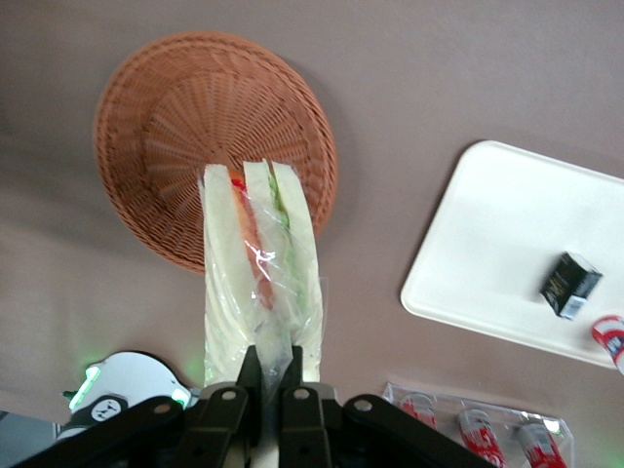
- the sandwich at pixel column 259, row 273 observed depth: 17 centimeters.
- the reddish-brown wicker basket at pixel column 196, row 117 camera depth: 47 centimeters.
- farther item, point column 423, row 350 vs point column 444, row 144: Point column 423, row 350.
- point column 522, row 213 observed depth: 49 centimeters.
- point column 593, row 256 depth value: 51 centimeters.
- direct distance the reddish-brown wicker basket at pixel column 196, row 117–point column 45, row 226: 31 centimeters.
